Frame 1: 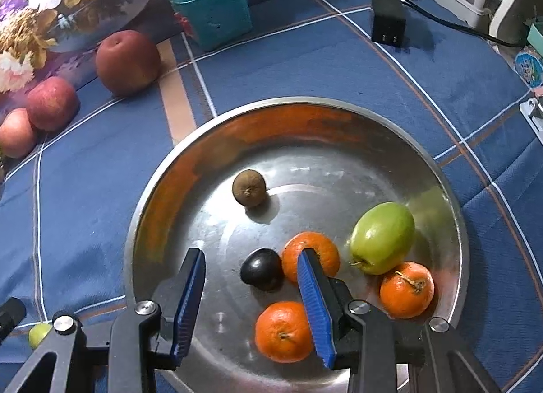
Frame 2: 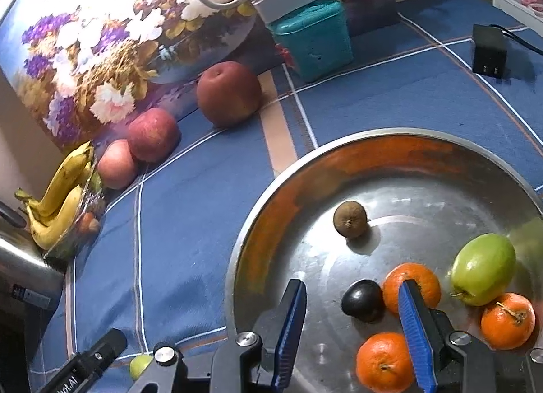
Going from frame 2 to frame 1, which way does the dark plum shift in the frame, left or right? left
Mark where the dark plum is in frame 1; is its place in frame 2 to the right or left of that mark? right
